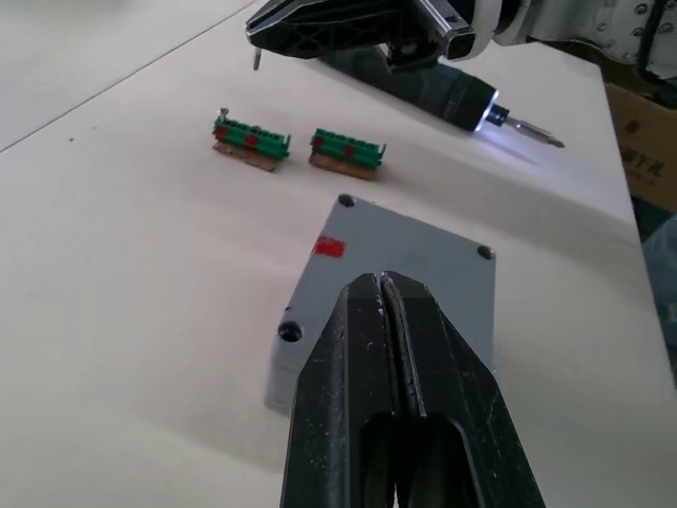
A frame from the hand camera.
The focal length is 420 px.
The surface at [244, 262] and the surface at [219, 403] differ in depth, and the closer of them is the surface at [219, 403].
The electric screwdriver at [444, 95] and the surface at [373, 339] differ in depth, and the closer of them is the surface at [373, 339].
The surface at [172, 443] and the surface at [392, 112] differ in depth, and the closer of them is the surface at [172, 443].
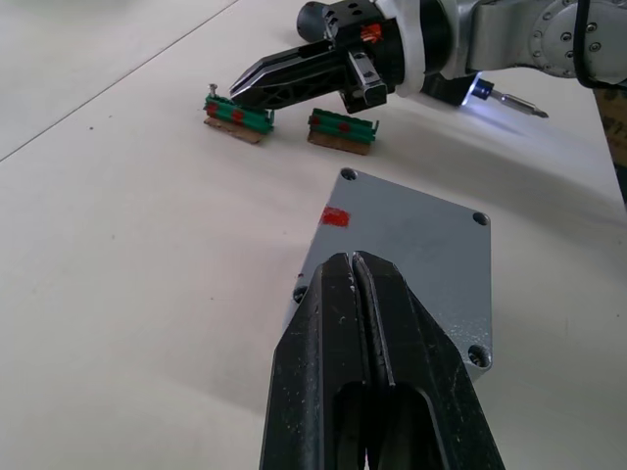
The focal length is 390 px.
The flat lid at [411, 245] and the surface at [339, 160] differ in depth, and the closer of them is the flat lid at [411, 245].
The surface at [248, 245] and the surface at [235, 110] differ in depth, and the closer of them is the surface at [248, 245].
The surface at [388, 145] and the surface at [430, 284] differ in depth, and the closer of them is the surface at [430, 284].
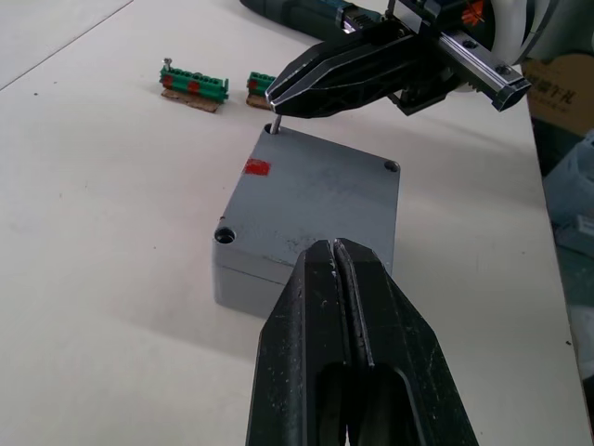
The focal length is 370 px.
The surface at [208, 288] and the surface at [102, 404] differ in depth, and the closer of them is the surface at [102, 404].
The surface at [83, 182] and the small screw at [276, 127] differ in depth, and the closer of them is the small screw at [276, 127].
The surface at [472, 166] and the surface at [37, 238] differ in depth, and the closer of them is the surface at [37, 238].
